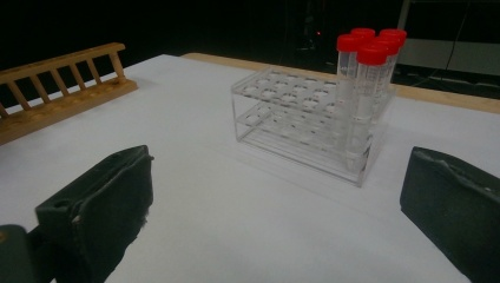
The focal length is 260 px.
Question: Report the point-to-point distance between the red cap at (372, 52) and the wooden rack at (22, 120). A rough figure will do.
Answer: Approximately 478 millimetres

Question: open gripper how much for the red cap at (372, 52)? A rough figure will do.
Answer: Approximately 19 millimetres

Question: Depth reading at the red cap at (372, 52)? A rough figure will do.
Answer: Approximately 185 millimetres

Question: please estimate depth for the wooden rack
A rough figure will do.
Answer: Approximately 386 millimetres

